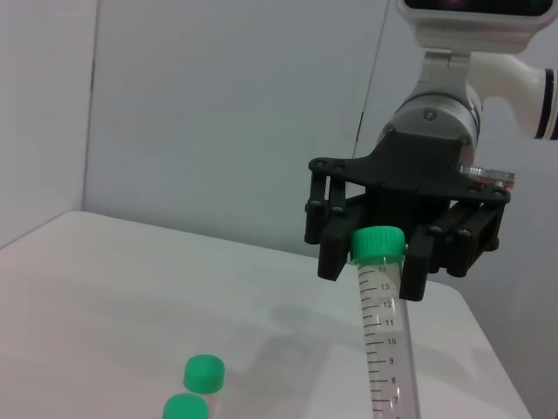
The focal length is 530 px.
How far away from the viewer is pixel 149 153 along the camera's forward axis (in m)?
0.780

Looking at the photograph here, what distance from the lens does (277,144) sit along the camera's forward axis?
76.8cm

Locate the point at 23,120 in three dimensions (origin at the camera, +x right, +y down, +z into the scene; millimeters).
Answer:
(-279, -103, 598)

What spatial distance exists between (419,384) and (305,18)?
1.580 feet

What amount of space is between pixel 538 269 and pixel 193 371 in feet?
2.217

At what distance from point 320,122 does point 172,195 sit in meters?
0.245

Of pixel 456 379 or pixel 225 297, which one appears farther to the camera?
pixel 225 297

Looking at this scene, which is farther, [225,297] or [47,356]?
[225,297]

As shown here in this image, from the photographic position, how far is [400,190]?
0.271 metres

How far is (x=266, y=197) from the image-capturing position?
79.1 centimetres

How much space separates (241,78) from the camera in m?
0.744

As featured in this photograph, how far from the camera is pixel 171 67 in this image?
0.745m

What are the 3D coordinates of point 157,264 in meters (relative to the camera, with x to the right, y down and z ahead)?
(-0.147, 0.067, 0.673)

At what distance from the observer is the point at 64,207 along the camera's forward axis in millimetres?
754

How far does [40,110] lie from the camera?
630 millimetres

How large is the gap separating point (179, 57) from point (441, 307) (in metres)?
0.497

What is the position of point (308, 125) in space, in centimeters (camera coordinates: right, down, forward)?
(5.0, -12.4, 75.8)

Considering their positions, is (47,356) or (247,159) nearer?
(47,356)

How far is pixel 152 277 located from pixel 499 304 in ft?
1.700

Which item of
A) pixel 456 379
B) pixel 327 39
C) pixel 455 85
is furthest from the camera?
pixel 327 39

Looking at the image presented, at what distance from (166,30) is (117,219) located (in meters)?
0.281

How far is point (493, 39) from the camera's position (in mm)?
333

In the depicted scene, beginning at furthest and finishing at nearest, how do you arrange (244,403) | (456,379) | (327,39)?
(327,39) > (456,379) > (244,403)
